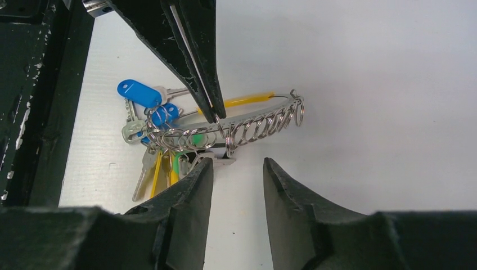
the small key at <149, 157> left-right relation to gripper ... left
